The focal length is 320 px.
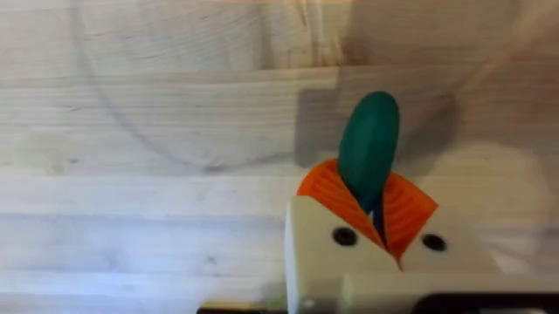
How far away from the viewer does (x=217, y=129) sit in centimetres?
25.2

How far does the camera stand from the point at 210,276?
1.171 feet

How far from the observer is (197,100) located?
9.42 inches

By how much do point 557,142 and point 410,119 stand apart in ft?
0.35

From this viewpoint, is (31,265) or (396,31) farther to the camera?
(31,265)

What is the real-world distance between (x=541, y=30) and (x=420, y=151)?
102 mm

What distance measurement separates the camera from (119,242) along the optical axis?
1.116 feet

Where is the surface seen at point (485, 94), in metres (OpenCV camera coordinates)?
(0.141, -0.045, 0.216)

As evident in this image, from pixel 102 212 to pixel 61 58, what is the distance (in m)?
0.15

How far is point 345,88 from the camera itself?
0.733ft

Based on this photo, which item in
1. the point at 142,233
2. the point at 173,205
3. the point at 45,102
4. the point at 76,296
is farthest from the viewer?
the point at 76,296

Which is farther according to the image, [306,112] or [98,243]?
[98,243]

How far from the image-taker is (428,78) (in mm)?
214

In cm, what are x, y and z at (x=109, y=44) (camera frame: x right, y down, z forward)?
(-11.7, -8.1, 22.2)

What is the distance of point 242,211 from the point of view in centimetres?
29.9

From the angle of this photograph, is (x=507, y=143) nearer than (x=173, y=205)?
Yes

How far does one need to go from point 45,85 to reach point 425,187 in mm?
313

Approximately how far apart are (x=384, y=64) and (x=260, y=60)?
0.08 metres

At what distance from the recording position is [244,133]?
25.1 centimetres

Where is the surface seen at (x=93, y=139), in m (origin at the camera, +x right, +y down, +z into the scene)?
(-0.155, -0.017, 0.269)

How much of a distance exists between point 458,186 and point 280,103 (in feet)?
0.53

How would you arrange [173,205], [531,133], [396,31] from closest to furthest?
[396,31]
[531,133]
[173,205]

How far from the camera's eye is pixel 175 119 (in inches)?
9.85
